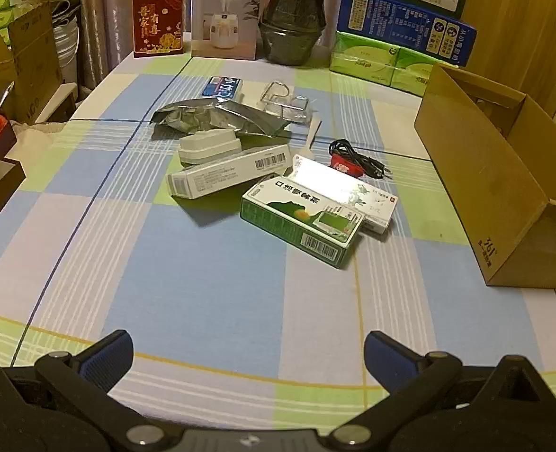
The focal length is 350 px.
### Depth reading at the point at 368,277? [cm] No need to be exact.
34 centimetres

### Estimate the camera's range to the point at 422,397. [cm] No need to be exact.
7 centimetres

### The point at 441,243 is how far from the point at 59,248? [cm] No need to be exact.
42 centimetres

